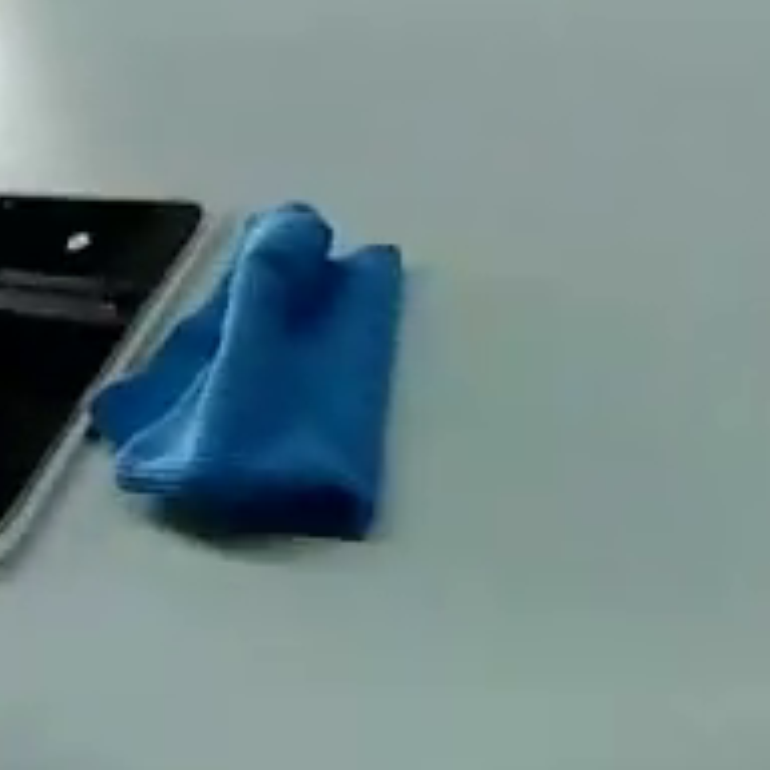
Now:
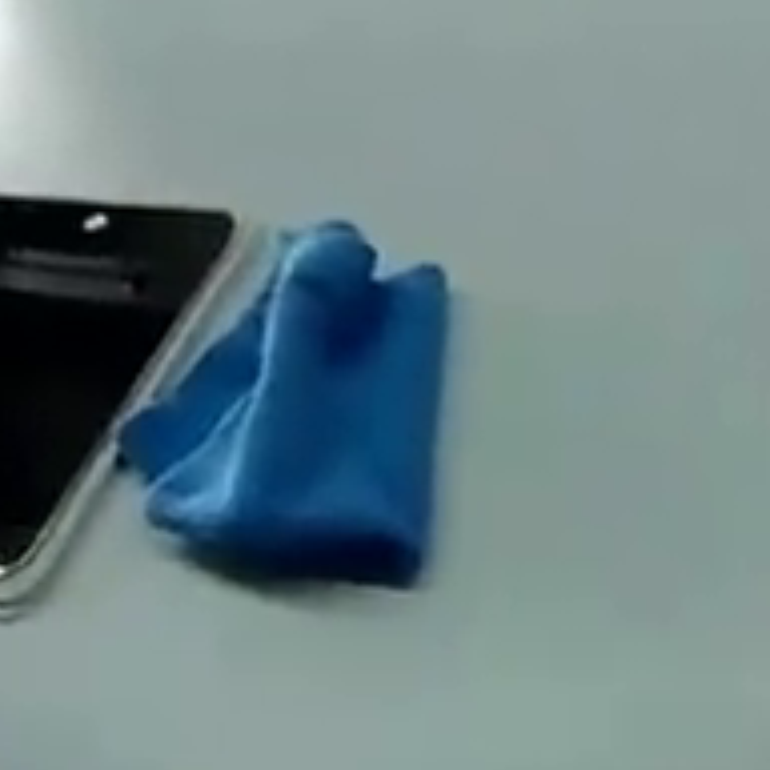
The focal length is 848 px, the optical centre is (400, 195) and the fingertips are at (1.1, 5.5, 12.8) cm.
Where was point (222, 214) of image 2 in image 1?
[191, 206]
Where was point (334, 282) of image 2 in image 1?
[294, 258]
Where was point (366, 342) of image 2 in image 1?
[323, 314]
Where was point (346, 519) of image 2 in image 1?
[303, 471]
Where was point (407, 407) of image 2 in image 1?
[362, 372]
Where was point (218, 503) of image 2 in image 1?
[180, 461]
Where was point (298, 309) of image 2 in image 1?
[259, 284]
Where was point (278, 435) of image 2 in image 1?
[238, 399]
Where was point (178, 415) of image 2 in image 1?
[146, 386]
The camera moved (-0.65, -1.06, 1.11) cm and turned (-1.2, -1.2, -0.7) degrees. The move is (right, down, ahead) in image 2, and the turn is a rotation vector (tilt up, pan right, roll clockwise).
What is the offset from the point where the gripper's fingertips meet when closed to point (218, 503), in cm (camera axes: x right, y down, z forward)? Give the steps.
Match in image 1: (180, 461)
Lens distortion: significant, but it mostly cancels in the depth
With the camera's turn undone = (180, 461) rotated by (1.2, 1.2, 0.7) degrees = (197, 438)
Disparity in y = 438 - 503 = -65 px
Pixels from centre = 438 - 195 = 243 px
Depth = (focal length × move down - pixels from centre × move ahead) / disparity = (848 × (-1.06) - 243 × 1.11) / (-65) = (-898.88 - 269.73) / (-65) = -1168.61 / (-65) = 18.0 cm
Right of the camera ≈ -4.1 cm
Down from the camera ≈ 7.0 cm
From the fingertips = (right, down, depth) - fingertips = (-4.1, 7.0, 18.0) - (1.1, 5.5, 12.8) = (-5.2, 1.5, 5.2) cm
Between the fingers? no
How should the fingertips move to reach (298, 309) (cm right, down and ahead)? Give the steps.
Match in image 1: (259, 284)
Lens distortion: small
With the camera's turn undone = (259, 284) rotated by (1.2, 1.2, 0.7) degrees = (276, 264)
Disparity in y = 264 - 309 = -45 px
Pixels from centre = 264 - 195 = 69 px
Depth = (focal length × move down - pixels from centre × move ahead) / disparity = (848 × (-1.06) - 69 × 1.11) / (-45) = (-898.88 - 76.59) / (-45) = -975.47 / (-45) = 21.7 cm
Right of the camera = (x - centre x) × depth / focal length = (298 - 400) × 21.7 / 848 = -2.6 cm
Down from the camera = (y - centre y) × depth / focal length = (309 - 195) × 21.7 / 848 = 2.9 cm
From the fingertips = (right, down, depth) - fingertips = (-2.6, 2.9, 21.7) - (1.1, 5.5, 12.8) = (-3.7, -2.6, 8.9) cm
Between the fingers? no
